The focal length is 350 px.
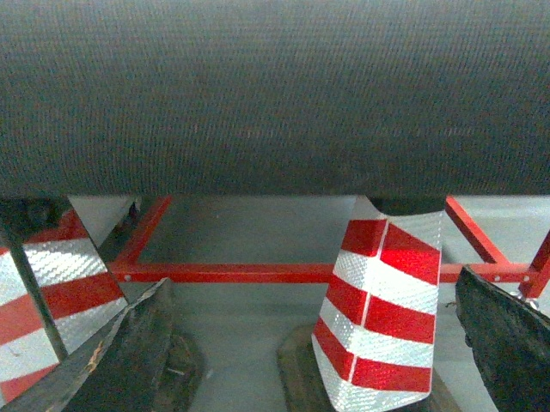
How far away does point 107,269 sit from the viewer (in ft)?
1.972

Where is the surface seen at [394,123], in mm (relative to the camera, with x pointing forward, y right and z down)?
(114, 37, -30)

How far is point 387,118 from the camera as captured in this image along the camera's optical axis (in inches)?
4.43

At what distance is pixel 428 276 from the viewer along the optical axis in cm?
56.3

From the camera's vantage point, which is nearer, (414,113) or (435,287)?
(414,113)

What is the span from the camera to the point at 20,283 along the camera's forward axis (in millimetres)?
470

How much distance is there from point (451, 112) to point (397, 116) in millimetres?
18

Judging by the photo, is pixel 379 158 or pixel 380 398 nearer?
pixel 379 158

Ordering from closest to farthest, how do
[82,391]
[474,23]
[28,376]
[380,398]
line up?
[82,391]
[474,23]
[28,376]
[380,398]

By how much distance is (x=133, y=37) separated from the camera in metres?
0.102

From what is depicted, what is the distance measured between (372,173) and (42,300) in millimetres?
547

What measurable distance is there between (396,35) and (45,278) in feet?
1.860

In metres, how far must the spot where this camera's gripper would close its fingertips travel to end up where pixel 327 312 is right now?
0.639

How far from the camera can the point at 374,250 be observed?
1.752 feet

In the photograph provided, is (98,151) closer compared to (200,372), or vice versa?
(98,151)

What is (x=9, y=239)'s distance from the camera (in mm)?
442

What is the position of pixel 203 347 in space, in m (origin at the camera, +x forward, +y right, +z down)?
(0.928, -0.214, 0.357)

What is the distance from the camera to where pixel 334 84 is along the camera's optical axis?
10.6 cm

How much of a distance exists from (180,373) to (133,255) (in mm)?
426

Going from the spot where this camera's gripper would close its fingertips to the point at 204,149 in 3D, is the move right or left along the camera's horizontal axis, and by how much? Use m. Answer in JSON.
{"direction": "left", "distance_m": 0.035}

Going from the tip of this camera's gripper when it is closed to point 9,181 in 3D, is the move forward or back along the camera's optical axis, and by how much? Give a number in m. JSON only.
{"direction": "forward", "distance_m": 0.027}

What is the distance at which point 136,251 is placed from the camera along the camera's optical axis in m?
1.068

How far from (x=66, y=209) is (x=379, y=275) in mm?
487

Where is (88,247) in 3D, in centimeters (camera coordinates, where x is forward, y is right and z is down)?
(56.7, -31.8, 5.5)

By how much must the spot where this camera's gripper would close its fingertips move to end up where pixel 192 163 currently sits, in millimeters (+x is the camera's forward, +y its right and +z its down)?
(18, -39, -40)

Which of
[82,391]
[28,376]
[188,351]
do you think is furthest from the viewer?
[188,351]

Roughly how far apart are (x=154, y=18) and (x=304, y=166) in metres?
0.065
